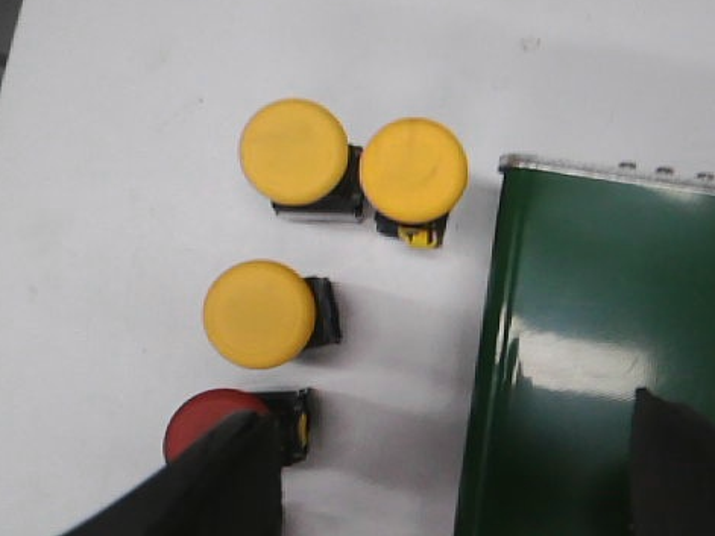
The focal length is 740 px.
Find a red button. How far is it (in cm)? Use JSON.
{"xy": [205, 409], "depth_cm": 25.2}
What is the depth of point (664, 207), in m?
0.264
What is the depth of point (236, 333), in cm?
25.4
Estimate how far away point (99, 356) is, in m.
0.330
